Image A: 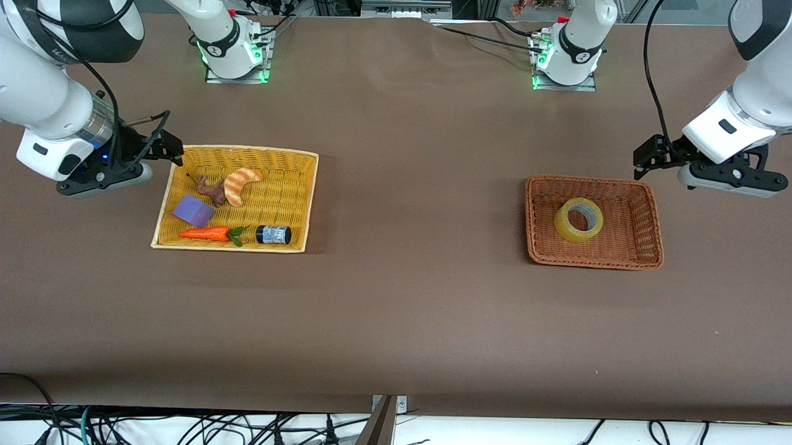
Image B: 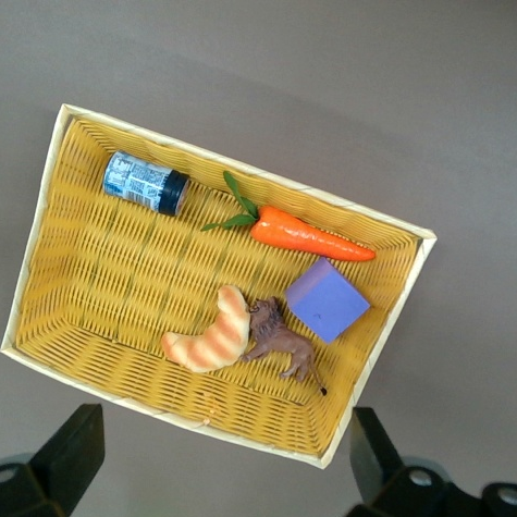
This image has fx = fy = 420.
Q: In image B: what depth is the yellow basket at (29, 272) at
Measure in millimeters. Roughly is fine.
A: Approximately 440 mm
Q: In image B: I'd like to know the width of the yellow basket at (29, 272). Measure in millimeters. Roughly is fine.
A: Approximately 383 mm
